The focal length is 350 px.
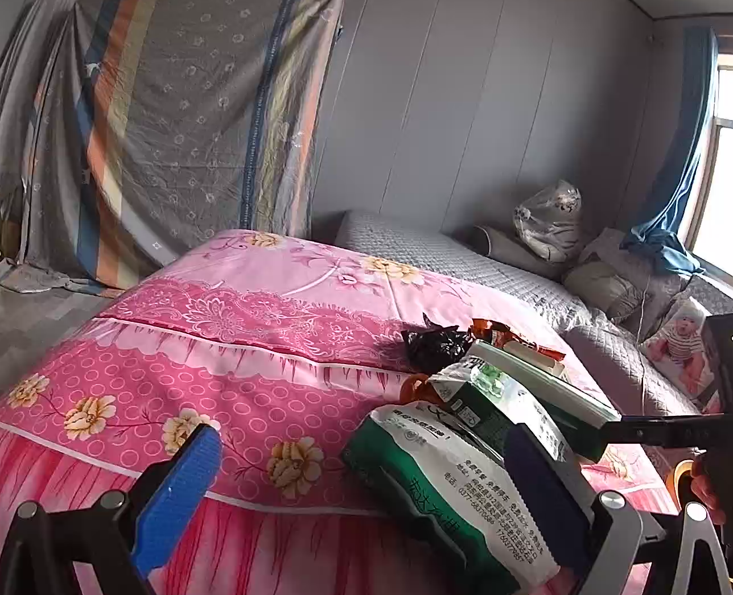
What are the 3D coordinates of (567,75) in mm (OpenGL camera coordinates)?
(1336, 1527, -1709)

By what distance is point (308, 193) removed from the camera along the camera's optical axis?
1.578m

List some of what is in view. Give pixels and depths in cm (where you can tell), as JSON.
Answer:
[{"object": "grey quilted bed", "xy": [450, 252]}, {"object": "black bag", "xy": [433, 346], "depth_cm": 40.9}, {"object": "green-and-white packet", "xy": [450, 503], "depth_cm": 15.8}]

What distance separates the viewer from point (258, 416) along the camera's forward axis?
0.259 metres

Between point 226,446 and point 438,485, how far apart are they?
0.150 metres

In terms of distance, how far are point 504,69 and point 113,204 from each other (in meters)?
2.289

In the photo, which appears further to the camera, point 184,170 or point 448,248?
point 448,248

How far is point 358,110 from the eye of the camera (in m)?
1.777

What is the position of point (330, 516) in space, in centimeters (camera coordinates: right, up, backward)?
(-2.3, -14.0, -19.2)

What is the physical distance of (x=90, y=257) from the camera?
4.476 ft

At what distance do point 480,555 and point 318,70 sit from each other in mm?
1602

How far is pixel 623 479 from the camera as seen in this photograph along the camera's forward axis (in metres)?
0.258

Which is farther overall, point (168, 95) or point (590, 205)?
point (590, 205)

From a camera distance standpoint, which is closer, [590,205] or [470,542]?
[470,542]

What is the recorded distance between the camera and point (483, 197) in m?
2.043

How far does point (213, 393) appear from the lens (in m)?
0.271

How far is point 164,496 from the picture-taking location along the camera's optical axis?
67 mm

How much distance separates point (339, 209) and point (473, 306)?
1.533 meters
